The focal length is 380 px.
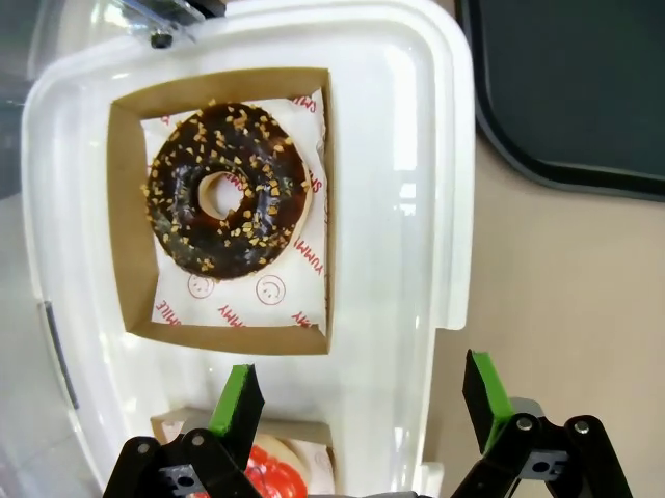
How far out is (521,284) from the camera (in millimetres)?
212

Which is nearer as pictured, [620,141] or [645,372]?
[620,141]

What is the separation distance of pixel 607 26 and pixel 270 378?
13.09 inches

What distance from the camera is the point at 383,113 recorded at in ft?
0.647

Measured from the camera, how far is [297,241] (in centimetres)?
21.7

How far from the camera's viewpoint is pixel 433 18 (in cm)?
16.9

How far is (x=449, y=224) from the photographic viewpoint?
0.185 m

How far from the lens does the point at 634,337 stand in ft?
0.684

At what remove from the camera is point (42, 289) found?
9.10 inches

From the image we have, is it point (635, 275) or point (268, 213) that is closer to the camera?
point (268, 213)

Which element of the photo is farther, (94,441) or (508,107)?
(94,441)

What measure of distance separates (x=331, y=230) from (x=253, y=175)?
0.053m

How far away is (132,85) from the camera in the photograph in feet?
0.699

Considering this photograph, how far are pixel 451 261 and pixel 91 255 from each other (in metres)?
0.245

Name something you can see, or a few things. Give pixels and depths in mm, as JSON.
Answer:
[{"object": "speckled donut", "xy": [227, 189], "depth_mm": 217}]

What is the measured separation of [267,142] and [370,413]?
0.181 m

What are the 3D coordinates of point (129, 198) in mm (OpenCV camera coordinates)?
(-124, -34, 205)

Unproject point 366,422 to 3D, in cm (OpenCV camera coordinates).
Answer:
(2.3, 11.4, 23.8)
